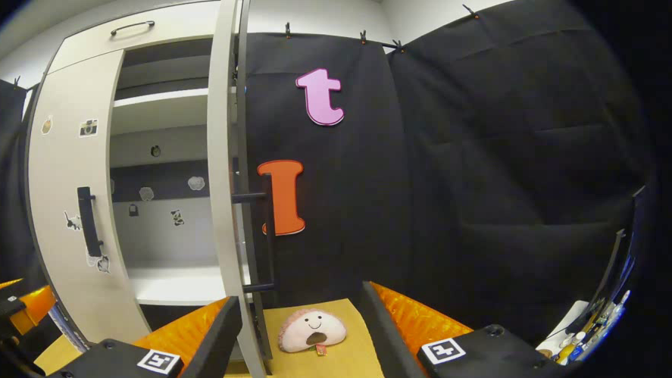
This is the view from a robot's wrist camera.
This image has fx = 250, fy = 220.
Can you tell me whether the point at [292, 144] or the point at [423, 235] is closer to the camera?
The point at [292, 144].

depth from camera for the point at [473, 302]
About 30.9 inches.

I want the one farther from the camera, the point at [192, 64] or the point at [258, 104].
The point at [258, 104].

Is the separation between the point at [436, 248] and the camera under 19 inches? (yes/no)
No.

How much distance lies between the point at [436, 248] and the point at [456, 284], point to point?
About 8.1 inches.

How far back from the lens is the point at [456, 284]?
About 34.1 inches.

